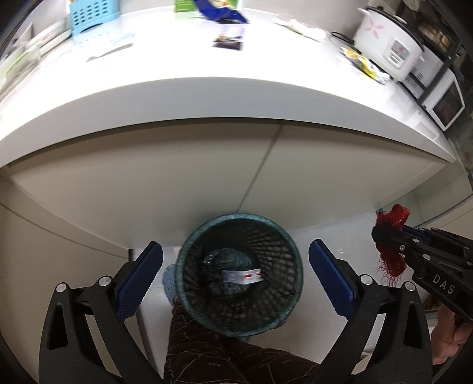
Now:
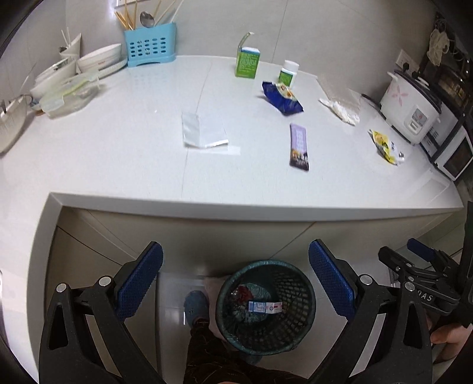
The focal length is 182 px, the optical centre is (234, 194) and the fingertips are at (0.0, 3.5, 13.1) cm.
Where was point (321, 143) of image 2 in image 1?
[270, 44]
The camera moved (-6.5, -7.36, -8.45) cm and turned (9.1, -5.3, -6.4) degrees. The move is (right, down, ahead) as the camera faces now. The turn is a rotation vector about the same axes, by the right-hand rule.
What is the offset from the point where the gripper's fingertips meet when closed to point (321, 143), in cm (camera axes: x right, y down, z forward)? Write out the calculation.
Match in image 1: (270, 44)
Lens distortion: too large to triangulate
Estimated depth ≈ 26.7 cm
Right of the camera ≈ 14.3 cm
Down from the camera ≈ -8.4 cm
Offset = (right, down, depth) − fingertips = (14.3, -8.4, 26.7) − (0.0, 3.5, 13.1) = (14.3, -11.9, 13.6) cm
If I closed now, would that point be between the fingertips? no
